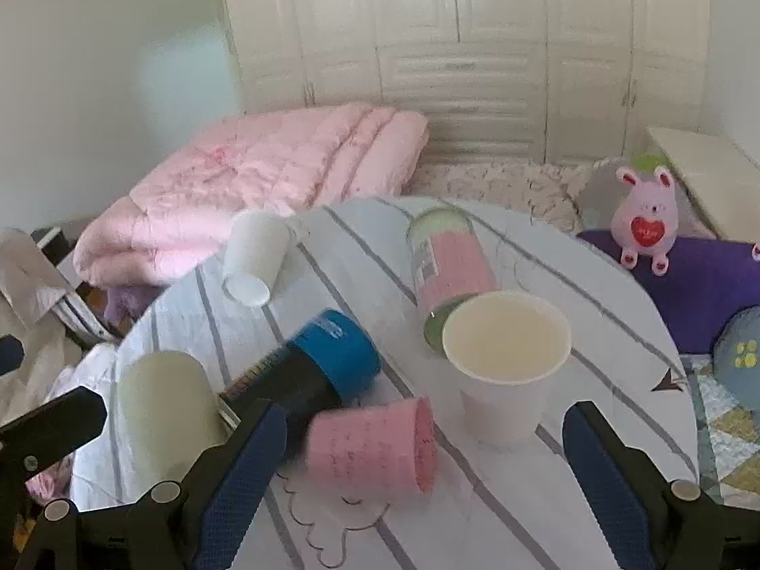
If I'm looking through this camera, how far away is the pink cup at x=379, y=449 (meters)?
around 0.219 m
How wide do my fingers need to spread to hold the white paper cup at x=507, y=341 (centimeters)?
around 6.5 cm
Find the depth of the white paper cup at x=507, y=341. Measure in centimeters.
around 22.9 cm
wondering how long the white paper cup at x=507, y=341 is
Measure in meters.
around 0.092 m
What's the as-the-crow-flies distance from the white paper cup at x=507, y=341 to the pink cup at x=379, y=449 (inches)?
around 3.6 in
